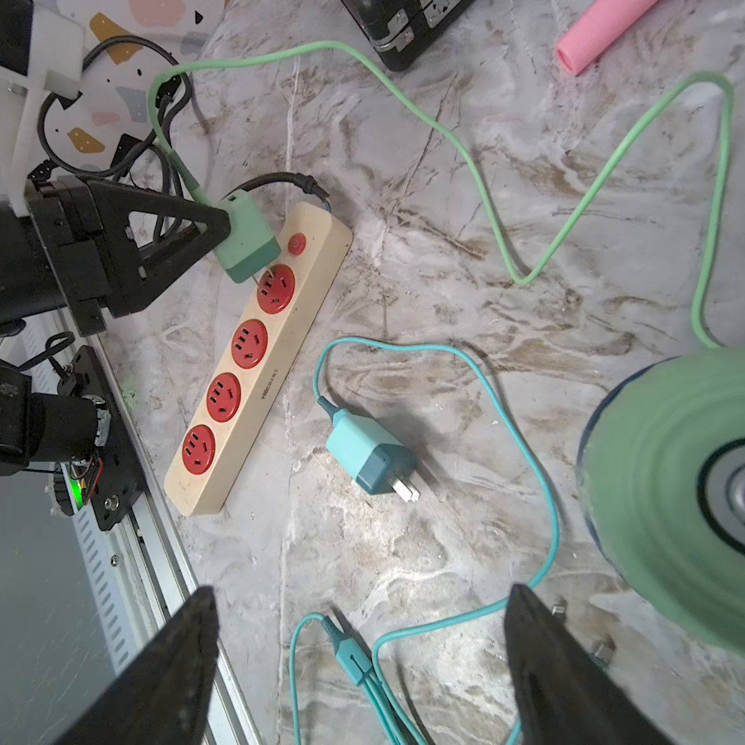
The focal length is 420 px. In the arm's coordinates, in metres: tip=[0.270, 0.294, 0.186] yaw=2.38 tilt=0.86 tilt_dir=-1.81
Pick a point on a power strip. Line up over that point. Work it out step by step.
Power strip: at (315, 239)
Where the gripper would land: (512, 537)
Error right in the image: about -0.119 m
Error up in the image: about 0.190 m
Image right, in the arm's axes = (cos(yaw), sin(yaw)) = (cos(2.38), sin(2.38)) = (-0.724, 0.690)
Image up, in the arm's axes = (-sin(yaw), cos(yaw)) = (-0.690, -0.724)
Move = error right * image right + error up * image up = -0.119 * (-0.724, 0.690) + 0.190 * (-0.690, -0.724) = (-0.045, -0.220) m
Goal = tip + move = (0.270, 0.294) + (-0.045, -0.220) = (0.225, 0.074) m
Distance to move = sqrt((-0.045)^2 + (-0.220)^2) = 0.225 m
Lined up to begin with (within 0.02 m)? 0.225 >= 0.02, so no
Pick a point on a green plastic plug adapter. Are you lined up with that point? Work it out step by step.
Green plastic plug adapter: at (248, 249)
Where the gripper would land: (512, 537)
Error right in the image: about -0.147 m
Error up in the image: about 0.171 m
Image right, in the arm's axes = (cos(yaw), sin(yaw)) = (cos(2.38), sin(2.38)) = (-0.724, 0.690)
Image up, in the arm's axes = (-sin(yaw), cos(yaw)) = (-0.690, -0.724)
Move = error right * image right + error up * image up = -0.147 * (-0.724, 0.690) + 0.171 * (-0.690, -0.724) = (-0.012, -0.225) m
Goal = tip + move = (0.270, 0.294) + (-0.012, -0.225) = (0.258, 0.069) m
Distance to move = sqrt((-0.012)^2 + (-0.225)^2) = 0.225 m
Lined up (within 0.02 m)? 0.225 >= 0.02, so no
